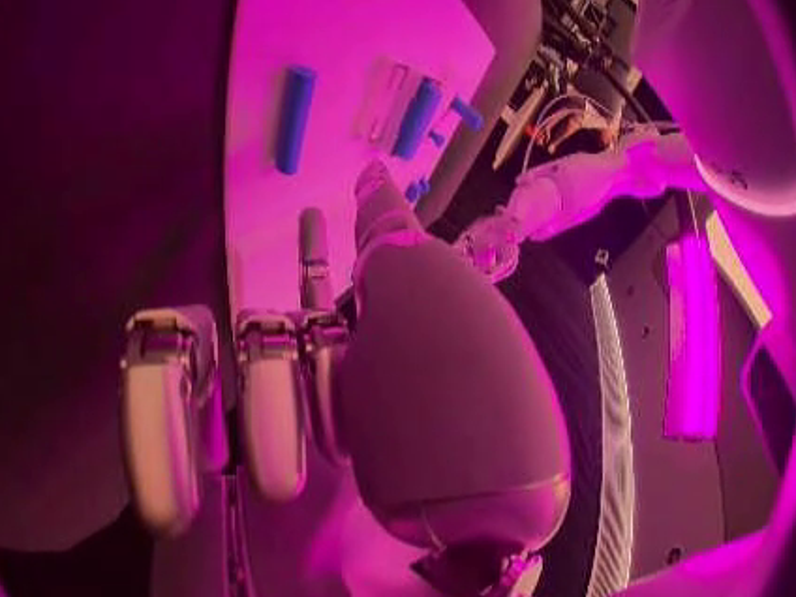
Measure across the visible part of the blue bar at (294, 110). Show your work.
True span ≈ 4.9 cm
Opposite edges: (284, 173), (302, 68)
Apparent span = sqrt((302 - 284)^2 + (173 - 68)^2) = 107 px
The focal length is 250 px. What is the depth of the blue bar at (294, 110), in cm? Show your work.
Distance = focal length * true span / apparent span = 250 * 4.9 / 107 = 11.4 cm
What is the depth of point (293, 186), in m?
0.175
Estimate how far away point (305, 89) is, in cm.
10.8
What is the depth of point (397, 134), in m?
0.208
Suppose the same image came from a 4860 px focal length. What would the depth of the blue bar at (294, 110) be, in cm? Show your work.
Distance = focal length * true span / apparent span = 4860 * 4.9 / 107 = 222.6 cm
